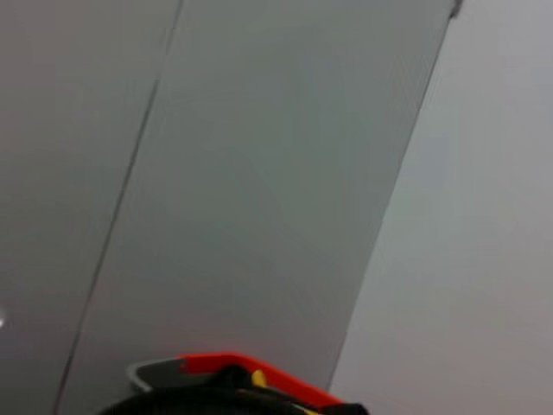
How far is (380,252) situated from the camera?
2.768ft

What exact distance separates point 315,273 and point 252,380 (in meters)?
0.189

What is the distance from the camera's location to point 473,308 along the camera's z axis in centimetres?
67.5

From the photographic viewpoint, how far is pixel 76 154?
24.32 inches

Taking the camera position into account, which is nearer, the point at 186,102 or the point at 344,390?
the point at 186,102

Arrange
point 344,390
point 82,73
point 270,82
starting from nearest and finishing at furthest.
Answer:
1. point 82,73
2. point 270,82
3. point 344,390

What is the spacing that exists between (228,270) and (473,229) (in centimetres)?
33.7

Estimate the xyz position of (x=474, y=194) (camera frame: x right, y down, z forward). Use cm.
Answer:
(26.6, -2.0, 72.7)

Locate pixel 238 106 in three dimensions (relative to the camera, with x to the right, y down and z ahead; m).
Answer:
(-0.057, -0.135, 0.693)

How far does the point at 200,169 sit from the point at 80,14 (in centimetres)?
22.3

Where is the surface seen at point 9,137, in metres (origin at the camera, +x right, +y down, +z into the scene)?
(-0.304, -0.079, 0.589)

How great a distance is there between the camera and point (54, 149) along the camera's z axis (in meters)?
0.608

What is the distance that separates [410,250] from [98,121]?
0.475 metres

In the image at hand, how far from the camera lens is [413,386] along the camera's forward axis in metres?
0.715

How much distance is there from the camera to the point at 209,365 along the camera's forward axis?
70.8 cm

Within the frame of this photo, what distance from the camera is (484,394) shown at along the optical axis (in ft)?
2.038

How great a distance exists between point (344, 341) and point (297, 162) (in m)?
0.314

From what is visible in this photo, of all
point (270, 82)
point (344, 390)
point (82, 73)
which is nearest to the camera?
point (82, 73)

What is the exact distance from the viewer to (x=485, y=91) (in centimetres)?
75.4

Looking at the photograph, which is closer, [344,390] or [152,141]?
[152,141]

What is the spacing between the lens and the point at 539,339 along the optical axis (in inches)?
23.05

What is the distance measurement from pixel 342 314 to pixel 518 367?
0.983 ft

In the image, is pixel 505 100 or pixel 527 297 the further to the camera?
pixel 505 100
